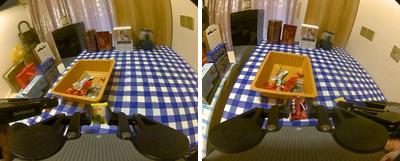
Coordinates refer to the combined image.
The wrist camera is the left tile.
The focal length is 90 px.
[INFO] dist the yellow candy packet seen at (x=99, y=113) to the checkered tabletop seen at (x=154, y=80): 36 centimeters.
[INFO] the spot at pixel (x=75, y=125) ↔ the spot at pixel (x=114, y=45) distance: 82 centimeters.
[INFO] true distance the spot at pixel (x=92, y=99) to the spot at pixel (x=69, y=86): 20 centimeters.
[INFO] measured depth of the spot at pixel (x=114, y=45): 77 centimeters.
